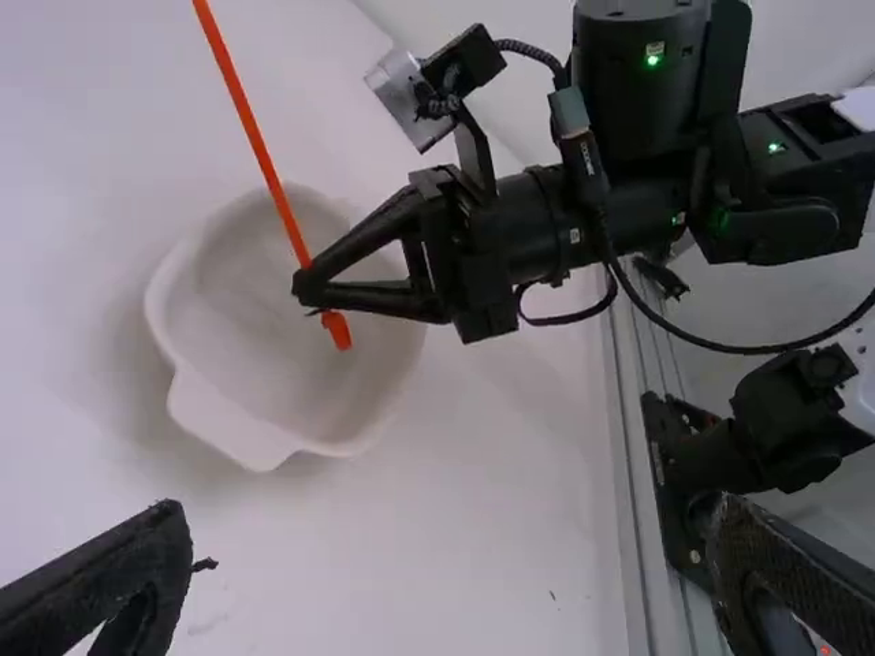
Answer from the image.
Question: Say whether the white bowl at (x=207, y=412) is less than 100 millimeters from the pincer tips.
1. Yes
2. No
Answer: 2.

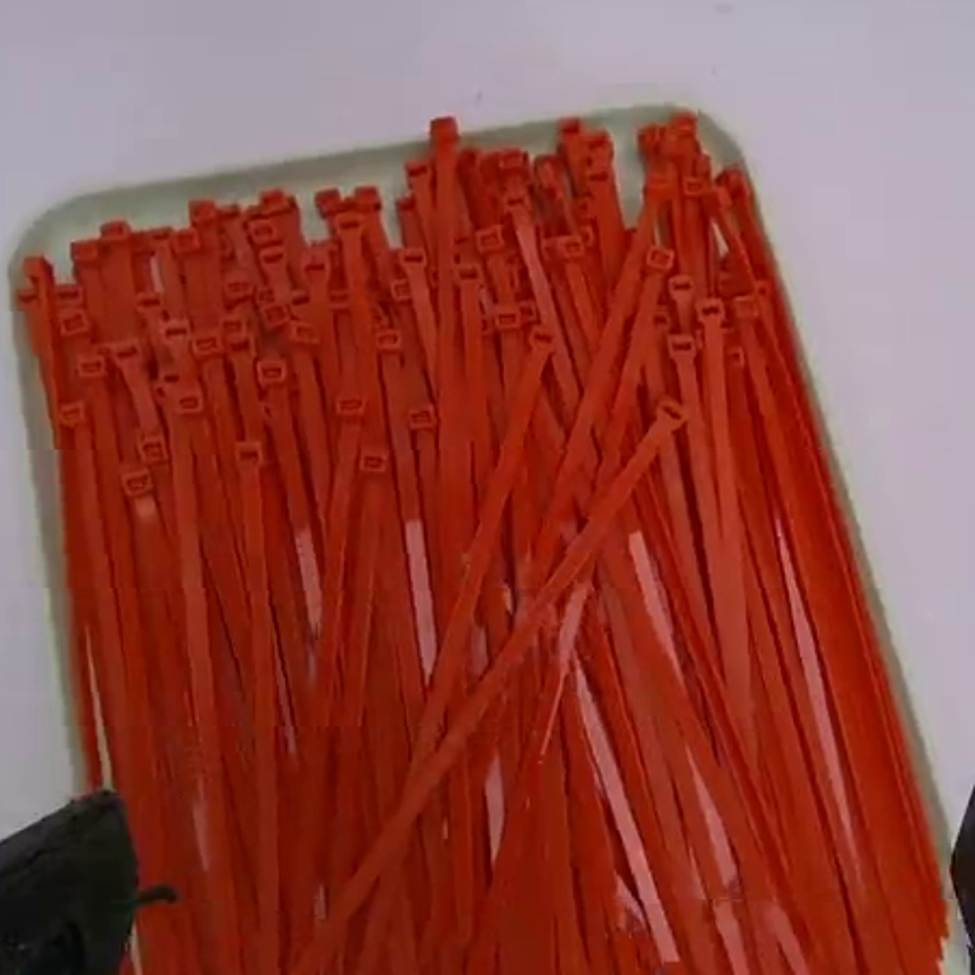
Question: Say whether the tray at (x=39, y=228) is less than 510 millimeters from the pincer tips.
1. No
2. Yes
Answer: 2.

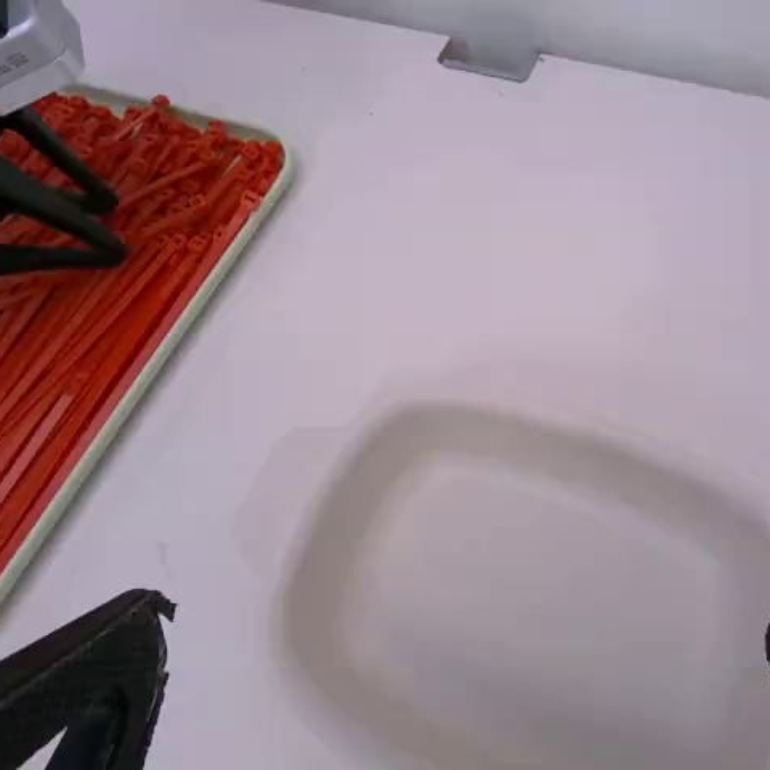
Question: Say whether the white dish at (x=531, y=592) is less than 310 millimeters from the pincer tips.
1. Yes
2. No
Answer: 1.

